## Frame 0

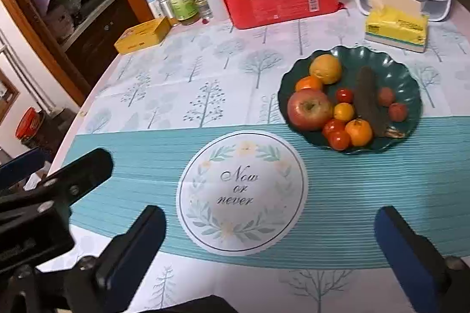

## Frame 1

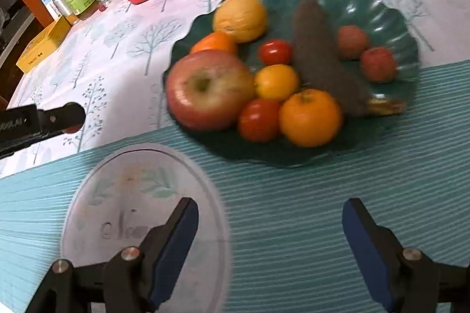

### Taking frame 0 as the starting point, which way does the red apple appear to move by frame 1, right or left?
left

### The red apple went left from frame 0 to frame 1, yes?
yes

